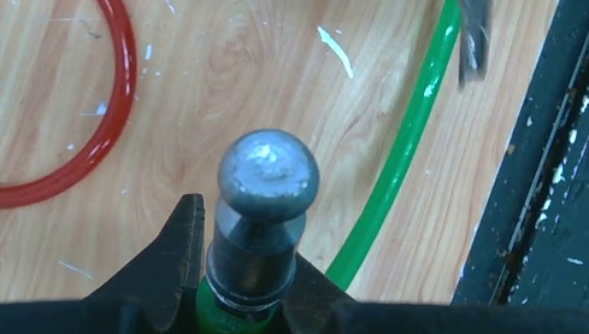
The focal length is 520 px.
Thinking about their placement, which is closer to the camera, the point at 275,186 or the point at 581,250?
the point at 275,186

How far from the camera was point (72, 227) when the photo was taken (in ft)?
0.949

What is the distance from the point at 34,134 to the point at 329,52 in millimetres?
175

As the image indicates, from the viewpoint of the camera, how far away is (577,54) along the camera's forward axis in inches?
12.39

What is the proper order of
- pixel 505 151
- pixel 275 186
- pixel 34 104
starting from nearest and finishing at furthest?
pixel 275 186, pixel 34 104, pixel 505 151

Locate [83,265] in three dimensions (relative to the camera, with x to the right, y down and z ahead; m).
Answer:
(-0.122, 0.057, 0.291)

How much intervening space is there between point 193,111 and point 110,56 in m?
0.057

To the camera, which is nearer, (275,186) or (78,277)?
(275,186)

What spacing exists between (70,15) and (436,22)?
8.21 inches

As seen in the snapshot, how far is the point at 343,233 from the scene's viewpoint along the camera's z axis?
0.997ft

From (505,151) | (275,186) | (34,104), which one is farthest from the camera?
(505,151)

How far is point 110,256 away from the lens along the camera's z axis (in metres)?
0.292

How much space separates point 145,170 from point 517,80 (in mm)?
218

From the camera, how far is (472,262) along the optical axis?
31.5 centimetres

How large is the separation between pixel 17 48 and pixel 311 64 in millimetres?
169

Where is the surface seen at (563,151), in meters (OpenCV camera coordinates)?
(0.153, -0.009, 0.315)

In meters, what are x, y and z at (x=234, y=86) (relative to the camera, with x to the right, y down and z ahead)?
(-0.035, -0.046, 0.293)

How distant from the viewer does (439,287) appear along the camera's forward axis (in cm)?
31.1

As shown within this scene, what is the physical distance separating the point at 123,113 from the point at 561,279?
268 millimetres

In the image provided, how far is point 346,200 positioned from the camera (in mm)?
303

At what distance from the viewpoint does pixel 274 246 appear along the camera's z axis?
3.00 inches

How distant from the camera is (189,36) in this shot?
0.290m
